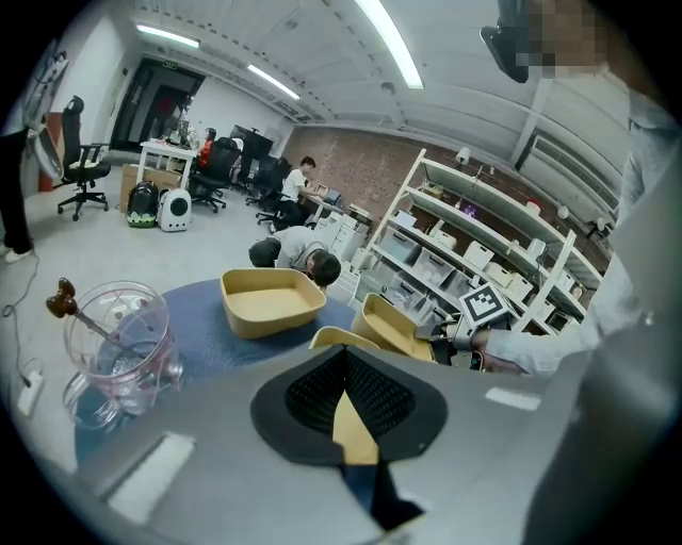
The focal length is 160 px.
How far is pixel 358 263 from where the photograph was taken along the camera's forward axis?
217.8 centimetres

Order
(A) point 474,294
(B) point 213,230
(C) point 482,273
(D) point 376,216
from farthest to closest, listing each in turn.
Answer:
(D) point 376,216 → (B) point 213,230 → (C) point 482,273 → (A) point 474,294

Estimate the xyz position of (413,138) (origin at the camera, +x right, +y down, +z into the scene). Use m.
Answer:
(1.190, -2.208, 2.160)

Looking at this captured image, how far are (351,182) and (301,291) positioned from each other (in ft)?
10.283

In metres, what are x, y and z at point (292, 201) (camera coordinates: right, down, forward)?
(-0.782, -1.035, 2.308)

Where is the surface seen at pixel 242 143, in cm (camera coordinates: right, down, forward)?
(-186.9, -233.4, 223.5)

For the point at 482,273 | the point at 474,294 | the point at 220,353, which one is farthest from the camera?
the point at 482,273

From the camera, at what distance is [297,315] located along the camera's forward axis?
0.228 m

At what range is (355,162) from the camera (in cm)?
286.1

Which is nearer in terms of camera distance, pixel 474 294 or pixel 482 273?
pixel 474 294

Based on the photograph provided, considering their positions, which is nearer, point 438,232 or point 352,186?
point 438,232

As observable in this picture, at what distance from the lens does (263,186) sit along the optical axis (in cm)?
274.7

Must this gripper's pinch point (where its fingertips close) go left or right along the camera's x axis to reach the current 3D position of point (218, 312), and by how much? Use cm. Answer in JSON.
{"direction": "left", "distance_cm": 19.5}

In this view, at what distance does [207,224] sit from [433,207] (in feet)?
9.125

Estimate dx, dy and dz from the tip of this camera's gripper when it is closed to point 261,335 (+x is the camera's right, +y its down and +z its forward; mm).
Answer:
(-124, 42, 95)

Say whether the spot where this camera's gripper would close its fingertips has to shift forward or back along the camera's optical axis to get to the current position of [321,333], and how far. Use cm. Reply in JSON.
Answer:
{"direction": "forward", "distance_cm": 11.0}

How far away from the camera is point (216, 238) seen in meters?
1.446

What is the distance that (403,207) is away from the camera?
2313 millimetres

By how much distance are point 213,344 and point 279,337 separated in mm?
94

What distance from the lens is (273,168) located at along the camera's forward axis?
215.2cm

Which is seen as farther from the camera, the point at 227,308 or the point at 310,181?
the point at 310,181

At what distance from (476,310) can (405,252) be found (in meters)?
1.733

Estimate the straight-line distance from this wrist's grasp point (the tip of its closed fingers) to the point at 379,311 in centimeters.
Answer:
26.4

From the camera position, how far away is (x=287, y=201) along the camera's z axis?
7.474ft

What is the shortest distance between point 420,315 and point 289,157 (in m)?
5.085

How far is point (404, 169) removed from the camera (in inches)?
92.81

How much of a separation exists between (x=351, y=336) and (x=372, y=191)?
2.923 m
